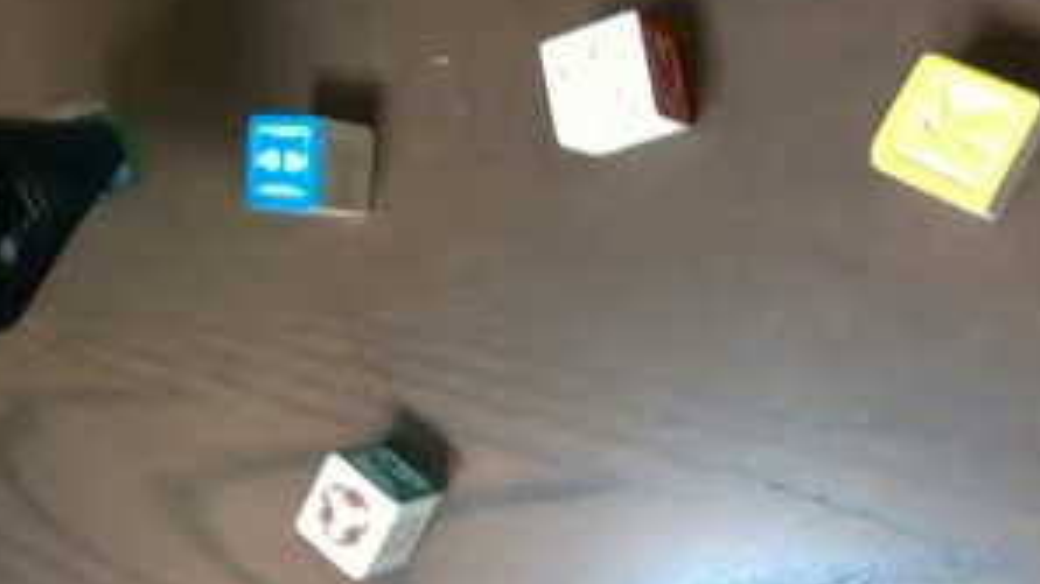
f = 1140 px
Compared with the yellow block seen at [957, 131], the blue-faced block seen at [309, 166] sits to the left in the photo.
If the robot picked up the white block seen at [614, 82], it would carry it to the blue-faced block seen at [309, 166] by moving it to the left in the frame.
